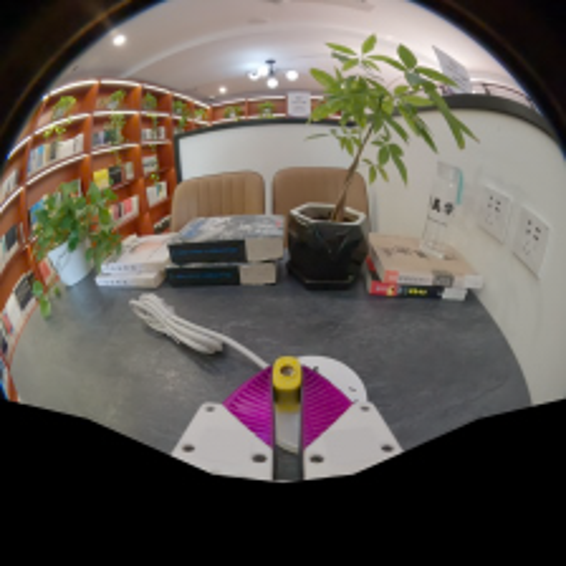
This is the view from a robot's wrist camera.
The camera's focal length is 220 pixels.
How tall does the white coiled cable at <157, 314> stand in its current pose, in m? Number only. 0.043
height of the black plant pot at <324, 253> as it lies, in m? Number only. 0.116
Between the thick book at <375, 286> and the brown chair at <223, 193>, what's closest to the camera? thick book
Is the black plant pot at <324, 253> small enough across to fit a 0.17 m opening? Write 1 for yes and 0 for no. 1
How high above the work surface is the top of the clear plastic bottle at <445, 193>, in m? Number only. 0.222
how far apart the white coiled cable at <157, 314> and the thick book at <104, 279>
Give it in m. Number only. 0.277
